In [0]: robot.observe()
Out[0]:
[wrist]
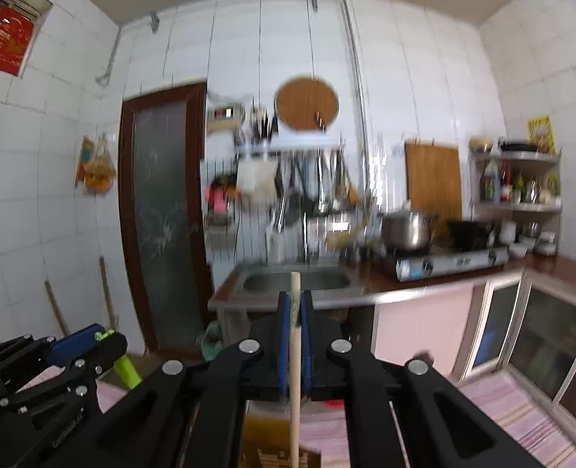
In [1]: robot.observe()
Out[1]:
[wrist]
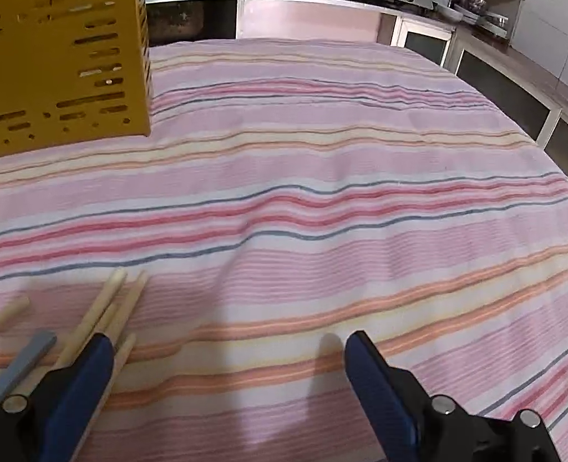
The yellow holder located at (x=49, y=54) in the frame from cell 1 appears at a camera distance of 15 centimetres.
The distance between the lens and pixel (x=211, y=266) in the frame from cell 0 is 144 centimetres.
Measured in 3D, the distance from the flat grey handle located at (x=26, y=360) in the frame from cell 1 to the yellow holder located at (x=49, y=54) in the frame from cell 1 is 18 centimetres.
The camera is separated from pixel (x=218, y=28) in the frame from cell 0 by 123 centimetres.
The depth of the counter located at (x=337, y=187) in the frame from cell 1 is 19 centimetres.
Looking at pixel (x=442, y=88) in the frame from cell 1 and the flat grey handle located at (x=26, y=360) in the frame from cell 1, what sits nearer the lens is the flat grey handle located at (x=26, y=360) in the frame from cell 1.
